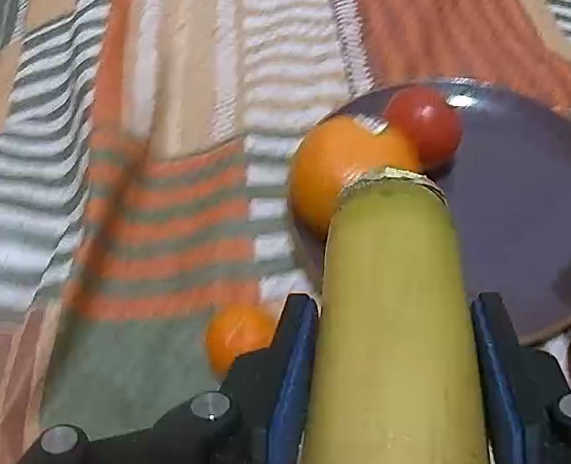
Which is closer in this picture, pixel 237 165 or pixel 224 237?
pixel 224 237

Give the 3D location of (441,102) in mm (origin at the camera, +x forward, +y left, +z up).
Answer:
(281, -89, 74)

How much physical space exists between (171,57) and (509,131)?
25.2 centimetres

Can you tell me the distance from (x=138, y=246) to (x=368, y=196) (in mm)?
193

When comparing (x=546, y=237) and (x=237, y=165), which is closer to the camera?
(x=546, y=237)

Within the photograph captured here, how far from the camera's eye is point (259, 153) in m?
0.312

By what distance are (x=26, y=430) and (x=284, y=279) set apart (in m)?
0.152

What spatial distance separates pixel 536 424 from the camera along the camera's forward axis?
2.74 inches

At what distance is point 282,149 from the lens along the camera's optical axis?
316 mm

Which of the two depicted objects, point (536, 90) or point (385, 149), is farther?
point (536, 90)

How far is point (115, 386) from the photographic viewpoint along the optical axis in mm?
235

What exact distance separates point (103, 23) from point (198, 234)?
188 mm

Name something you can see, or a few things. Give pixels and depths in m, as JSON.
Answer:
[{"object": "red tomato", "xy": [426, 126], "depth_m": 0.275}, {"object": "striped patchwork blanket", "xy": [193, 38], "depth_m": 0.389}, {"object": "purple plate", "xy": [531, 215], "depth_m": 0.273}]

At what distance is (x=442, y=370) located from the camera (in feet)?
0.293

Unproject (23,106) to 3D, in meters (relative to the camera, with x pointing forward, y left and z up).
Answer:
(0.376, 0.218, 0.093)

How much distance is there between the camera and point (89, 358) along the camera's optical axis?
0.794 ft

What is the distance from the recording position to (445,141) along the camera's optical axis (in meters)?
0.277

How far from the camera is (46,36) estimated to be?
0.403 metres
